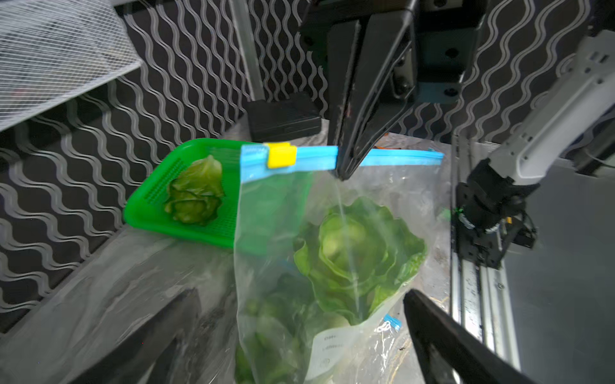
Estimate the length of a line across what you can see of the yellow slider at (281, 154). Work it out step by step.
True size ~ 1.3 cm
Edge pixels: (268, 155), (295, 154)
Size in pixels = sqrt((295 - 268)**2 + (155 - 154)**2) = 27 px
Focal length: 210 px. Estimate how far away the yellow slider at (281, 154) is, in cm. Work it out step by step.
Depth = focal length * true size / size in pixels = 210 * 1.3 / 27 = 10.1 cm
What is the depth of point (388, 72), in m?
0.115
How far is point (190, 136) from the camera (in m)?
0.675
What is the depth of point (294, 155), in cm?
10.4
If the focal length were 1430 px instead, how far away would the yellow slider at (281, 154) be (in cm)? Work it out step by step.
Depth = focal length * true size / size in pixels = 1430 * 1.3 / 27 = 68.9 cm
